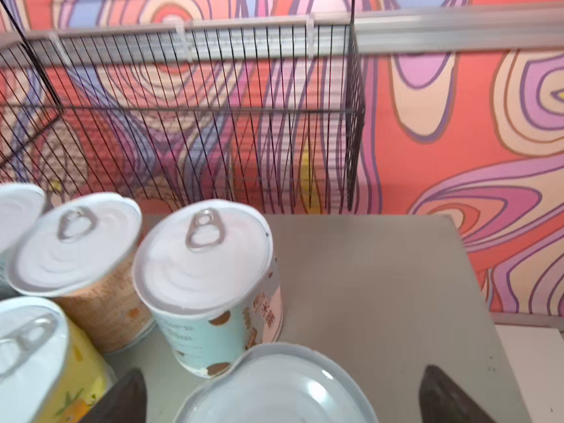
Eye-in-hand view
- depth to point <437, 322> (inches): 8.1
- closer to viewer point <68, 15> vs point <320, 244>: point <320, 244>
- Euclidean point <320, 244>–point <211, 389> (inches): 5.8
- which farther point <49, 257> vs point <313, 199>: point <313, 199>
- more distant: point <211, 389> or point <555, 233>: point <555, 233>
